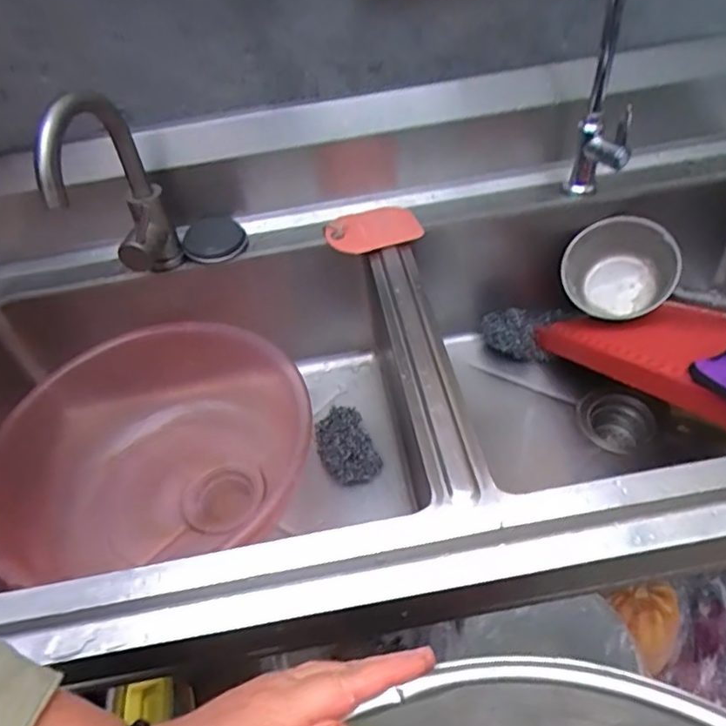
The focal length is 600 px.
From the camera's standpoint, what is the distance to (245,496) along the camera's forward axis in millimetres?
827

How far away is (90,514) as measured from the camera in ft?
2.466

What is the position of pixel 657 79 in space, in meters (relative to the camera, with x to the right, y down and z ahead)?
(0.385, -0.370, 0.784)

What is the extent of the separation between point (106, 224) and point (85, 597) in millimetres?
471

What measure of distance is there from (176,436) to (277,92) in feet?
1.602

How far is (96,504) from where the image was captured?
2.485ft

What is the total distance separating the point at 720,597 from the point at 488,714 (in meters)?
0.899

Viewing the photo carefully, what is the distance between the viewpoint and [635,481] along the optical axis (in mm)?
504

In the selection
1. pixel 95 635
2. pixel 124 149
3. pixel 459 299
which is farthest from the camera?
pixel 459 299

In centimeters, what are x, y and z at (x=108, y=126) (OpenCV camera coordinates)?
(-29.8, -27.7, 70.4)

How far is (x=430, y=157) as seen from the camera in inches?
30.67

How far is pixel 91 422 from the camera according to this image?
874mm

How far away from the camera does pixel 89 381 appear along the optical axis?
0.843 metres

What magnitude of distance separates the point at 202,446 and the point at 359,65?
1.824 feet

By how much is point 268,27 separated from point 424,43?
21.0cm

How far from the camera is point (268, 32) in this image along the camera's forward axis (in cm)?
69.2

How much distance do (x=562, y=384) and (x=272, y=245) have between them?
18.13 inches

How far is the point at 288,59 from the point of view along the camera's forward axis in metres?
0.747

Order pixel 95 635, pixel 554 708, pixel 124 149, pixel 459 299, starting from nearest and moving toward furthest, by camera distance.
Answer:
pixel 554 708, pixel 95 635, pixel 124 149, pixel 459 299

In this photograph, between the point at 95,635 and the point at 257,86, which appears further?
the point at 257,86

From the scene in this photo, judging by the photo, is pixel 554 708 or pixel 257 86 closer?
pixel 554 708

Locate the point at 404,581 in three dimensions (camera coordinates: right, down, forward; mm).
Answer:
(32, 169, 467)

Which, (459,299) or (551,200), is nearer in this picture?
(551,200)
